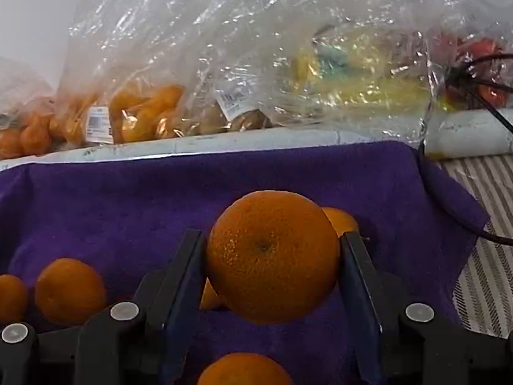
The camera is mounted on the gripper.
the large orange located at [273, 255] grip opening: 4.0cm
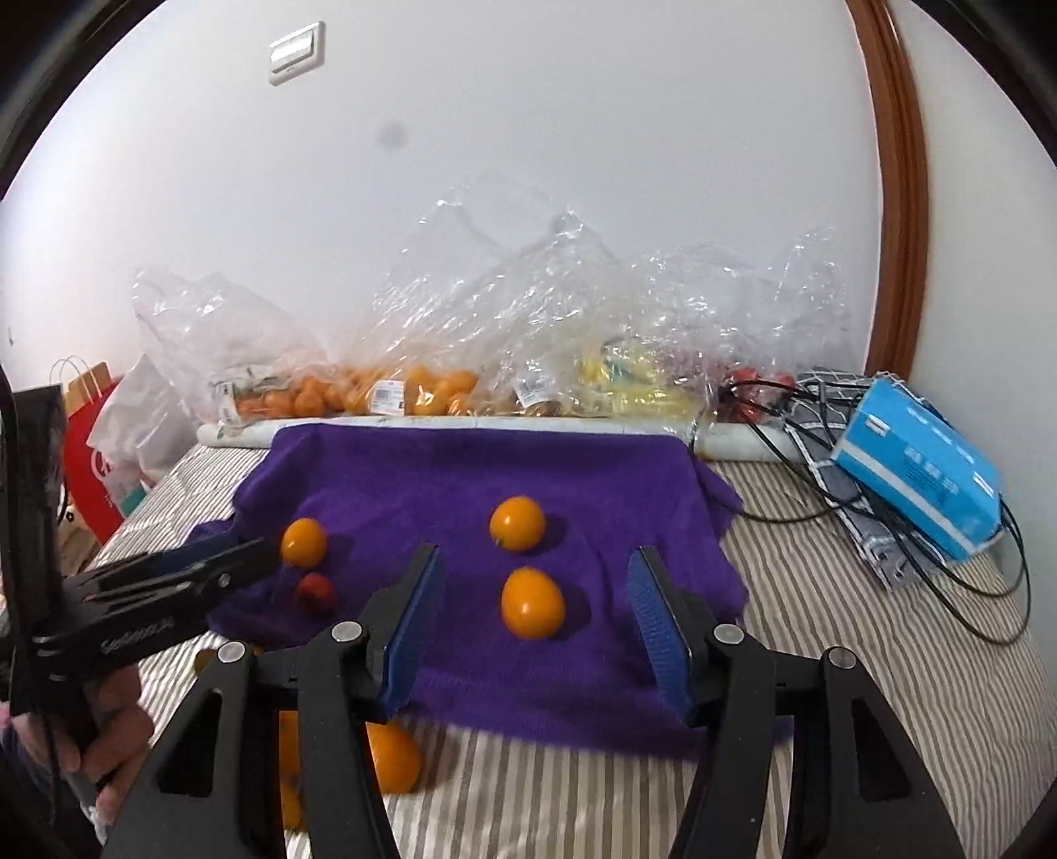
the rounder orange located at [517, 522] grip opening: 3.5cm
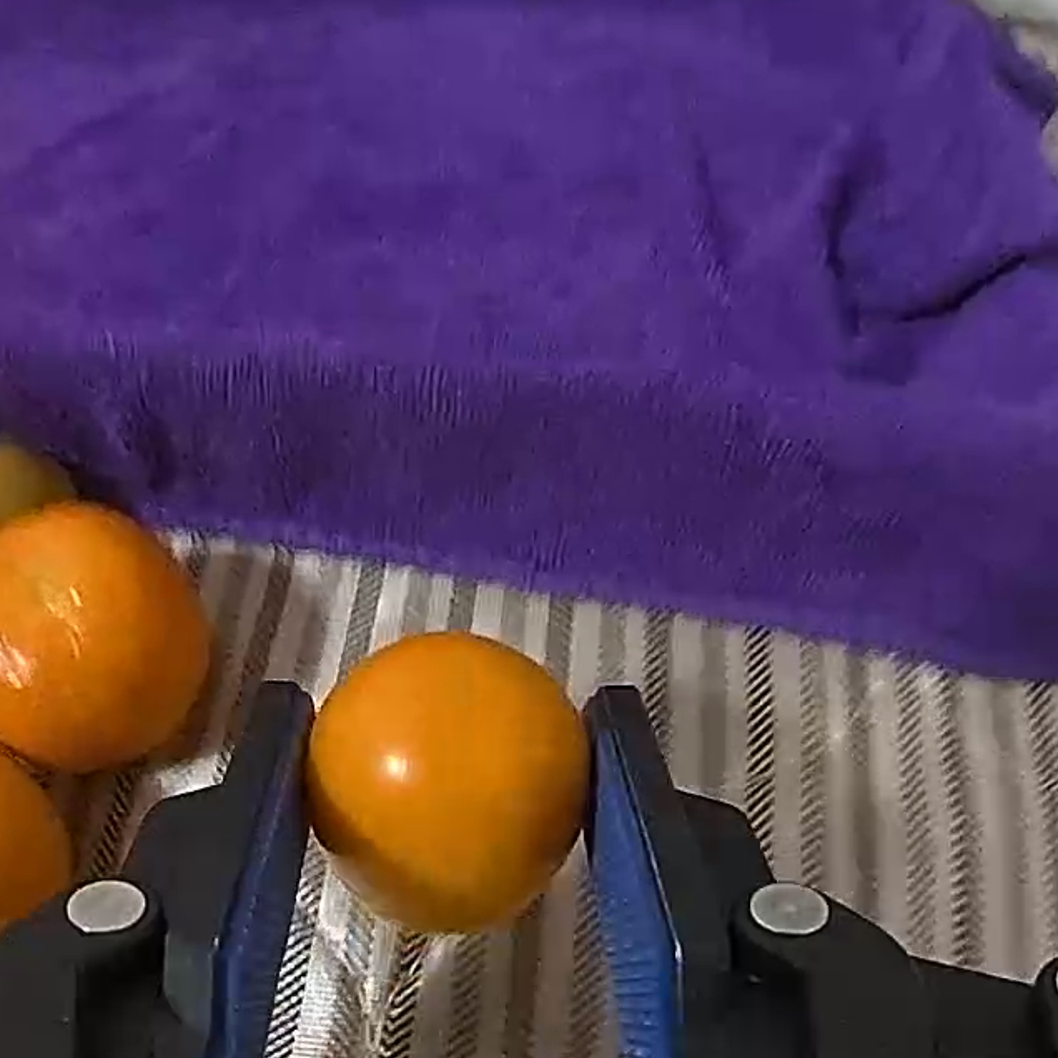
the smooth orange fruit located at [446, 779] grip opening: 3.0cm
